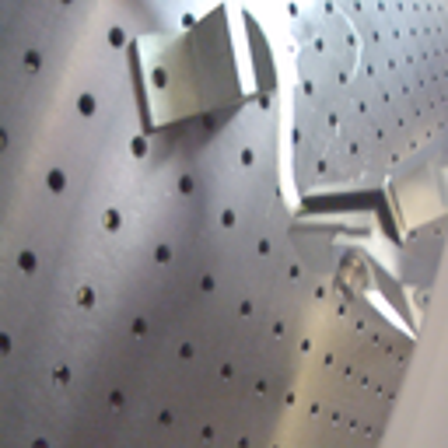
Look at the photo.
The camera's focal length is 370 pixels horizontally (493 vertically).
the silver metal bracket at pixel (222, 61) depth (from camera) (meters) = 0.142
